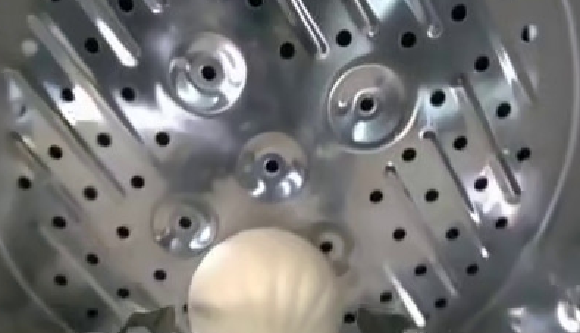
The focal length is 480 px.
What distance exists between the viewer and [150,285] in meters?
0.242

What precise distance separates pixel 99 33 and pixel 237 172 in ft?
0.282

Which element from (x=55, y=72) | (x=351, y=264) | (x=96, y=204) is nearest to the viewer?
(x=55, y=72)

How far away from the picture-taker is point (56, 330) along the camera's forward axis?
236mm

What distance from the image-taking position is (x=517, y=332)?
0.761 feet

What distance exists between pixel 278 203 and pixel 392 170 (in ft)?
0.186

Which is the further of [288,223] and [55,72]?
[288,223]

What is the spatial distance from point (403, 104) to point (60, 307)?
0.201 metres

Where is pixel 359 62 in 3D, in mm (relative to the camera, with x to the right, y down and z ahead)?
(29, -45, 218)

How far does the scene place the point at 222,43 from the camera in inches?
8.26

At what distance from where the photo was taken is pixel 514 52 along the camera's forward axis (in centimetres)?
22.4

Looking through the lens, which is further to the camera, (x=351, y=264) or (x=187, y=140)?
(x=351, y=264)

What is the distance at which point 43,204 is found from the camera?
224 mm

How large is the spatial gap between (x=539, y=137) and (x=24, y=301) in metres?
0.266

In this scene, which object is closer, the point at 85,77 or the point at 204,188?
the point at 85,77

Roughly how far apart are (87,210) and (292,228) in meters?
0.101

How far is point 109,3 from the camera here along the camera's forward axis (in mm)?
200

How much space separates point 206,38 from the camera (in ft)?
0.684

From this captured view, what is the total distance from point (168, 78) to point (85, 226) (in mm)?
85

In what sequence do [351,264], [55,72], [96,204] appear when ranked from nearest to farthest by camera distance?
[55,72]
[96,204]
[351,264]

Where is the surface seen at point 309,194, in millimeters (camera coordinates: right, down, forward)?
(8, 14, 234)

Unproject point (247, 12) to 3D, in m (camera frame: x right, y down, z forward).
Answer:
(-0.019, -0.065, 0.207)

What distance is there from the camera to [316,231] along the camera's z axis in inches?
9.45
